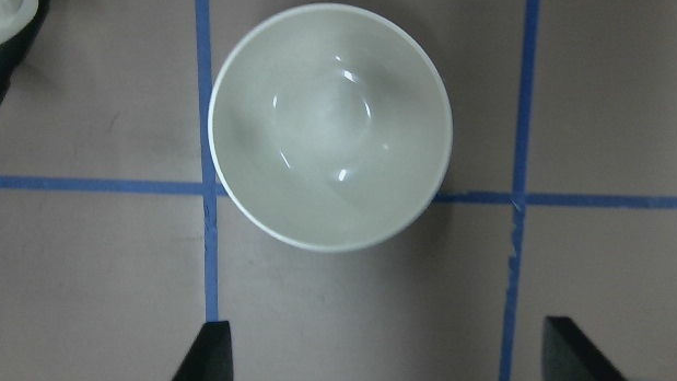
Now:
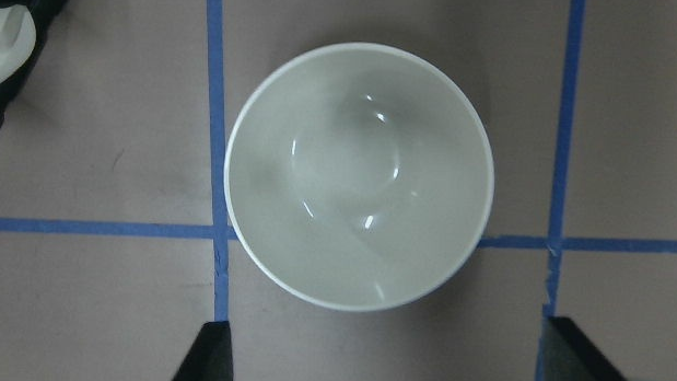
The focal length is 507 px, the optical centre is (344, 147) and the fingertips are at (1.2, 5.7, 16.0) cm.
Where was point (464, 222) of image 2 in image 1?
[425, 174]
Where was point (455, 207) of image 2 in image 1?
[418, 158]
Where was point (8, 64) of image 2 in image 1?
[12, 26]
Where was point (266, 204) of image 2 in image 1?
[250, 158]
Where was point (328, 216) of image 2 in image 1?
[306, 169]
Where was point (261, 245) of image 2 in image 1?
[246, 195]
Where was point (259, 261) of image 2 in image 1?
[244, 207]
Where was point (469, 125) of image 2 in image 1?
[431, 83]
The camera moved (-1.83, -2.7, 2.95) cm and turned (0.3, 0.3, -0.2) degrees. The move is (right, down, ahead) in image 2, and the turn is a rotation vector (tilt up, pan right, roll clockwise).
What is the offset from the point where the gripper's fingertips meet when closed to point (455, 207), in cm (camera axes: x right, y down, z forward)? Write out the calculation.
Same point in image 1: (418, 158)
Lens distortion: small
Without the rotation = (418, 158) rotated by (-0.3, -0.3, 0.2) degrees = (415, 161)
Shift in y = 161 - 207 = -46 px
Pixels from centre = 161 - 147 = 14 px
Depth = (focal length * move down - pixels from centre * move ahead) / shift = (507 * (-2.7) - 14 * 2.95) / (-46) = (-1368.9 - 41.3) / (-46) = -1410.2 / (-46) = 30.7 cm
Right of the camera = (x - centre x) * depth / focal length = (455 - 344) * 30.7 / 507 = 6.7 cm
Down from the camera = (y - centre y) * depth / focal length = (207 - 147) * 30.7 / 507 = 3.6 cm
Offset = (right, down, depth) - fingertips = (6.7, 3.6, 30.7) - (1.2, 5.7, 16.0) = (5.5, -2.1, 14.7) cm
Between the fingers? no
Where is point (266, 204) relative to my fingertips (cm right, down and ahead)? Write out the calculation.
Same point in image 1: (250, 158)
Lens distortion: small
Without the rotation = (250, 158) rotated by (-0.3, -0.3, 0.2) degrees = (247, 160)
Shift in y = 160 - 204 = -44 px
Pixels from centre = 160 - 147 = 13 px
Depth = (focal length * move down - pixels from centre * move ahead) / shift = (507 * (-2.7) - 13 * 2.95) / (-44) = (-1368.9 - 38.35) / (-44) = -1407.25 / (-44) = 32.0 cm
Right of the camera = (x - centre x) * depth / focal length = (266 - 344) * 32.0 / 507 = -4.9 cm
Down from the camera = (y - centre y) * depth / focal length = (204 - 147) * 32.0 / 507 = 3.6 cm
Offset = (right, down, depth) - fingertips = (-4.9, 3.6, 32.0) - (1.2, 5.7, 16.0) = (-6.1, -2.1, 16.0) cm
Between the fingers? no
